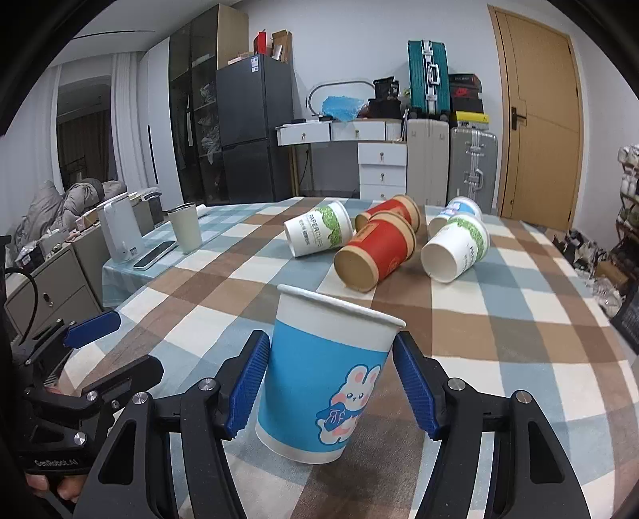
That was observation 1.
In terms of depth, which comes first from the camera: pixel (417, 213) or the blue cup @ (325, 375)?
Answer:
The blue cup @ (325, 375)
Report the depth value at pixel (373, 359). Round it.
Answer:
0.10 meters
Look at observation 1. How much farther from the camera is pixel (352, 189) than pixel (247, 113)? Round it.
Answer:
0.55 meters
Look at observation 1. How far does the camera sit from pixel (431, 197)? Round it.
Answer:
1.59 meters
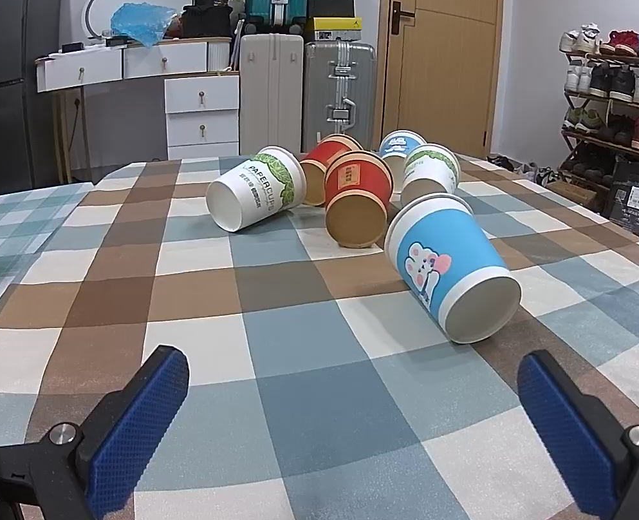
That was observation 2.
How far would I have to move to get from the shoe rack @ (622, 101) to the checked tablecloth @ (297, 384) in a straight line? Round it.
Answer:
1.96 meters
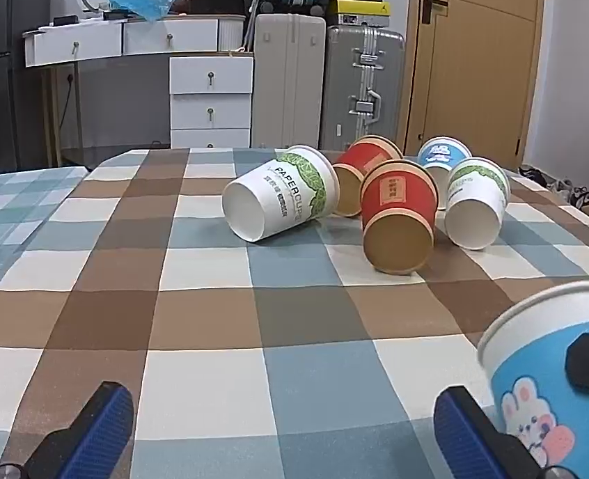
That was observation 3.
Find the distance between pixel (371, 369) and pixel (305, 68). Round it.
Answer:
1.68 meters
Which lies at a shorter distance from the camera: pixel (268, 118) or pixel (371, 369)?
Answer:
Pixel (371, 369)
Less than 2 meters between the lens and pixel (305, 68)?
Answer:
Yes
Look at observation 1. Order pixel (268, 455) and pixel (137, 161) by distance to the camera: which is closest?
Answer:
Pixel (268, 455)
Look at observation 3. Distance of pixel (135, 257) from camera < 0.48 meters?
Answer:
Yes
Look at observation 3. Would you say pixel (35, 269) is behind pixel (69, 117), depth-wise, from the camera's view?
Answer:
No
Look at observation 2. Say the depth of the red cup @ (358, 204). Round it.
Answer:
0.33 meters
